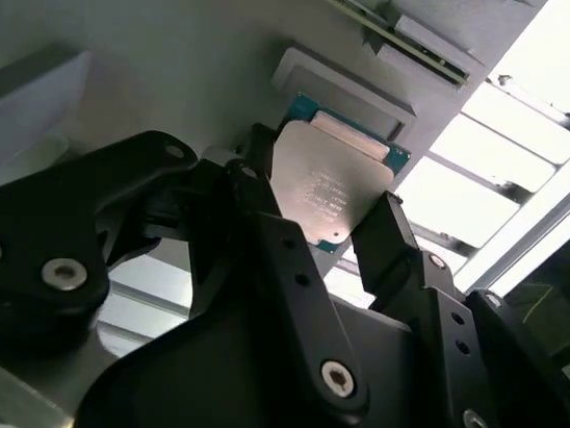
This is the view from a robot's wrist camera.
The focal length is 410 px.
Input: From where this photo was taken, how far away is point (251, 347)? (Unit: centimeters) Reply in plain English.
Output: From where the picture was taken, point (251, 347) is about 7.1 centimeters away.
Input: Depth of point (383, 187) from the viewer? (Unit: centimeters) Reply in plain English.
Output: Point (383, 187) sits 14.3 centimeters from the camera.
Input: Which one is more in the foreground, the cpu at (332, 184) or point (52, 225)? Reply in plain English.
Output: Between the cpu at (332, 184) and point (52, 225), the lens is nearest to point (52, 225).
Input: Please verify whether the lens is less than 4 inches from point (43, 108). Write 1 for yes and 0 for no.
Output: 0
